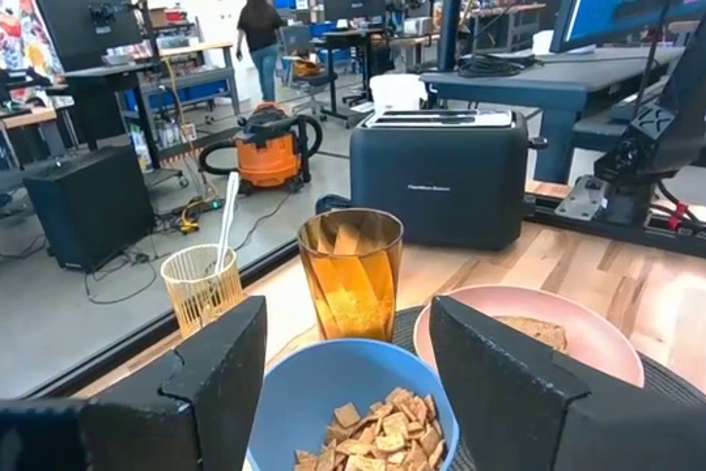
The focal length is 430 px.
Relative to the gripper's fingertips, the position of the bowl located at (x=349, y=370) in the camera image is lower.
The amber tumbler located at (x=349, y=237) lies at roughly 0.40 m from the camera.
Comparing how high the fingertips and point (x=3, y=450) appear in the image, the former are higher.
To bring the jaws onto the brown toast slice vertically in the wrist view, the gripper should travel 0.18 m down.
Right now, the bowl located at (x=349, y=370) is 0.28 m from the gripper tips.
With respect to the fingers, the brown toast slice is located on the right.
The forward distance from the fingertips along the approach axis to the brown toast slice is 0.29 m.
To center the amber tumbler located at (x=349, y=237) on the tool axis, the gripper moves 0.03 m right and 0.08 m down.
